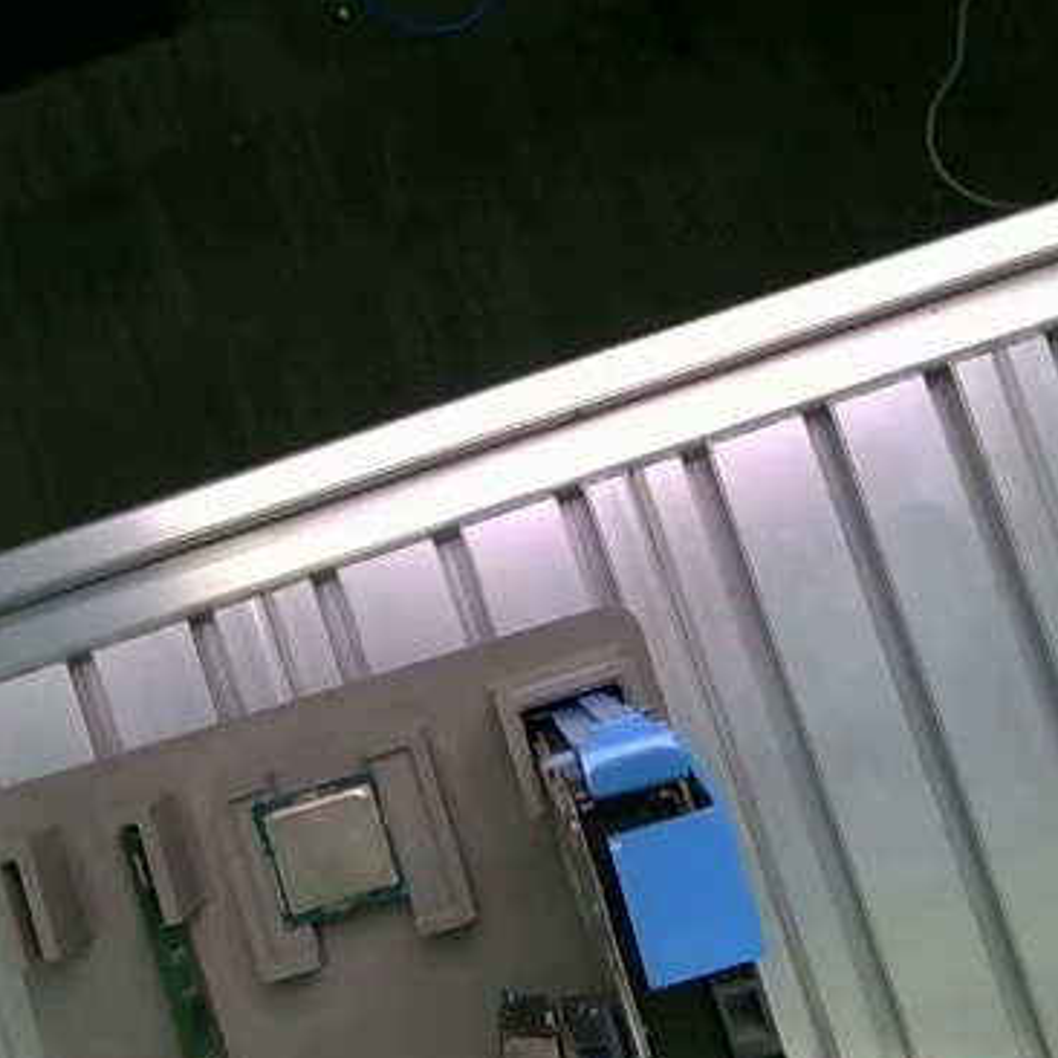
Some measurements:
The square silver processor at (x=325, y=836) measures 3.3 centimetres across.
